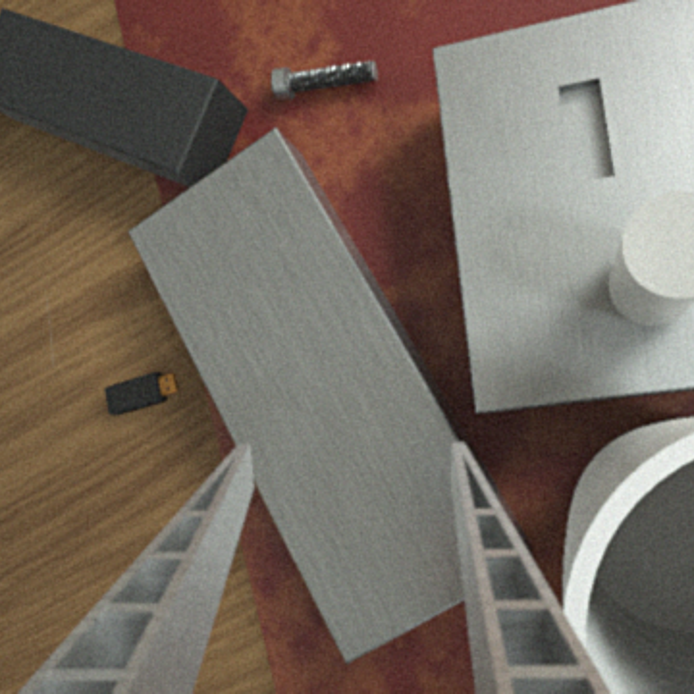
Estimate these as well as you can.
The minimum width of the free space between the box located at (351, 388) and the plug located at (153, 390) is 0.8 inches.
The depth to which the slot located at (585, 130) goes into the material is 0.2 inches.
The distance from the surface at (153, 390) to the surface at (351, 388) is 3.7 inches.
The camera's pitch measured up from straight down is 19°.
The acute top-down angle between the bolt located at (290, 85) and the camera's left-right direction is 1°.
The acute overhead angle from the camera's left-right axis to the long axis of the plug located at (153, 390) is 14°.
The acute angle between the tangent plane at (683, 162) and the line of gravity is 90°.
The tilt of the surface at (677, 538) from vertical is 90°.
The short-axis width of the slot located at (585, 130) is 0.5 inches.
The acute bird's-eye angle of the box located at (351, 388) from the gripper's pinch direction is 60°.
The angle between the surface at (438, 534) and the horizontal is 0°.
